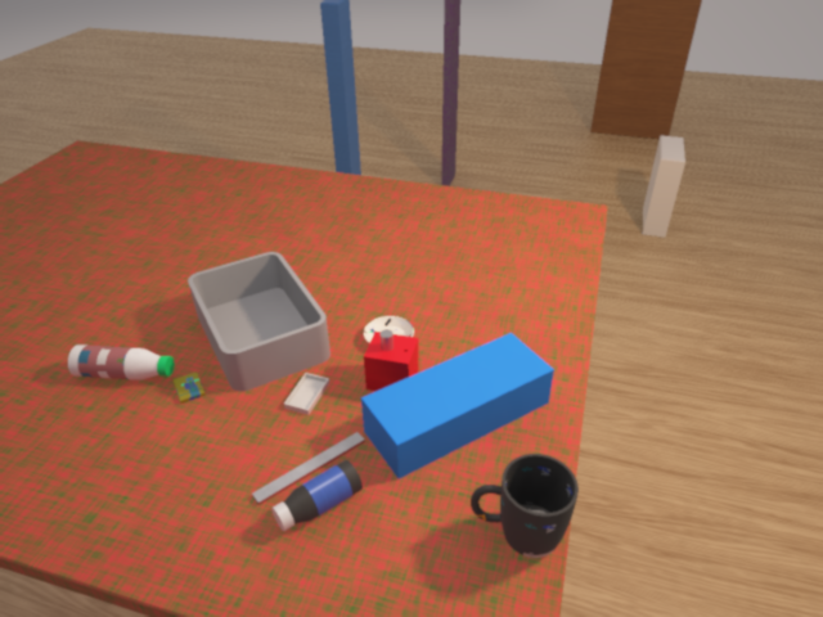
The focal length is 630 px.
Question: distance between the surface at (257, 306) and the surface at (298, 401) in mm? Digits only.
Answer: 249

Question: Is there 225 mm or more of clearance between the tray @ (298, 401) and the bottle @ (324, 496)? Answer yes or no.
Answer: no

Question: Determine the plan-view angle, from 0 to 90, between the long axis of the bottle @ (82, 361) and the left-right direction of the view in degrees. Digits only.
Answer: 6

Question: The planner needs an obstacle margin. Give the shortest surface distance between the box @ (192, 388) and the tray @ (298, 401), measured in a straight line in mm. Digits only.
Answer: 124

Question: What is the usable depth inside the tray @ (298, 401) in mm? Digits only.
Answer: 8

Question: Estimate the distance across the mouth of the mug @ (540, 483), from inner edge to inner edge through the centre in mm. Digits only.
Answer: 75

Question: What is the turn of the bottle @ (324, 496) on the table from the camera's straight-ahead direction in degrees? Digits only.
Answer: 54

